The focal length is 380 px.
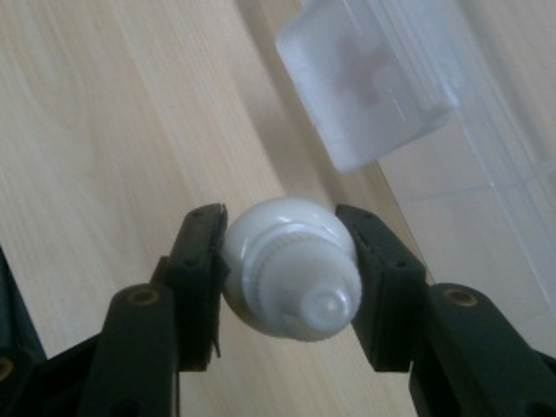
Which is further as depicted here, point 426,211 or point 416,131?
point 426,211

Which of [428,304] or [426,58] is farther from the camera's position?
[426,58]

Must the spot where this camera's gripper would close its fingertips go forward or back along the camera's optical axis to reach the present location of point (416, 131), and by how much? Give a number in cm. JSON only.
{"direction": "forward", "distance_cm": 2.8}

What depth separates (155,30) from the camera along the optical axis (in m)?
0.213

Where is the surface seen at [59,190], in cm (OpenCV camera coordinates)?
(-12.3, -1.0, 20.2)

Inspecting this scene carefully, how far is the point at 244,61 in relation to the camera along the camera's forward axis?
0.218 metres

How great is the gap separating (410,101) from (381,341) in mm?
92

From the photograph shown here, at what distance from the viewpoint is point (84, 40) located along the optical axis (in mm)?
208

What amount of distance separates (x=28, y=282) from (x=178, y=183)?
0.327 ft

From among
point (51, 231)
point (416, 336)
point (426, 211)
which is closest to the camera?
point (416, 336)

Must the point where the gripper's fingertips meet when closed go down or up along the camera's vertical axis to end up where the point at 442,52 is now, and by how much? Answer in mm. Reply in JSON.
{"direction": "up", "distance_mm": 56}

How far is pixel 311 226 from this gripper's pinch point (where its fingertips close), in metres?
0.030

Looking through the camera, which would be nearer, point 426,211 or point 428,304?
point 428,304

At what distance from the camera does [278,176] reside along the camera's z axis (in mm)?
217

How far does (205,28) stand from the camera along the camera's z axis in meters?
0.216

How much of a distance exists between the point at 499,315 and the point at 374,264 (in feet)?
0.075

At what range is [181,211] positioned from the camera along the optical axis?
0.209 m

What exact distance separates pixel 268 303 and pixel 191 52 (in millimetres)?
184

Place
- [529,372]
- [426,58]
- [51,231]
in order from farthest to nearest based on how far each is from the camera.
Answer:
[51,231] > [426,58] > [529,372]

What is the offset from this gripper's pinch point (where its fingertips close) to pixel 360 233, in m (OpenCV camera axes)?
(0.021, 0.000, -0.021)

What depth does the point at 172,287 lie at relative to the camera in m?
0.073

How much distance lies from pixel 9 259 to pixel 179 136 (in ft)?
0.386

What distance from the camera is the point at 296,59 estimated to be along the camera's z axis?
0.167 m

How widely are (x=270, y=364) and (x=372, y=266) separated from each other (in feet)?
0.499

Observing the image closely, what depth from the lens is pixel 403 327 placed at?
78mm

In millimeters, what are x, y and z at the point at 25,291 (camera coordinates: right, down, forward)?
(-141, 46, 197)

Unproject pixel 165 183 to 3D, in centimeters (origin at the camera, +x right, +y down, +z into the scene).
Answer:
(-6.4, -1.4, 20.9)
